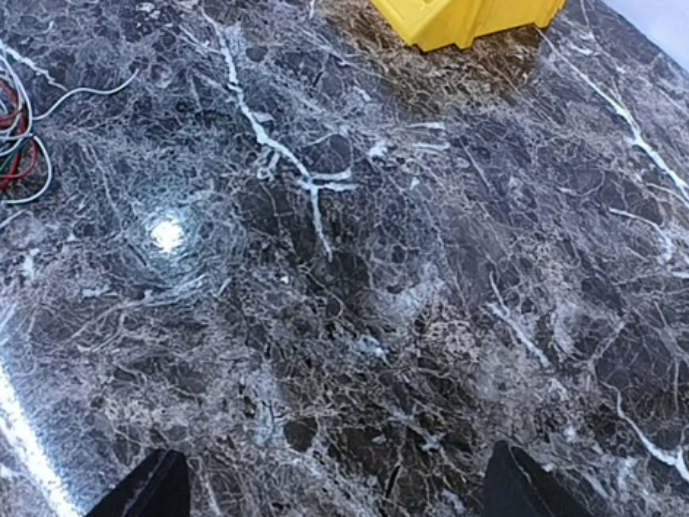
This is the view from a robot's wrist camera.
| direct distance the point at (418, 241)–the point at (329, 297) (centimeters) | 5.9 |
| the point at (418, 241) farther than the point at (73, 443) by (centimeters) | 6.5 |
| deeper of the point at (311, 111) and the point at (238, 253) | point at (311, 111) |
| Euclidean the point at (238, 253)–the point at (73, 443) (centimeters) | 13.2 |
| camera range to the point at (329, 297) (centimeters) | 25.7 |
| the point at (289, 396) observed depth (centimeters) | 23.3 |
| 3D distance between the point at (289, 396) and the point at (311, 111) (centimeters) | 17.5 |
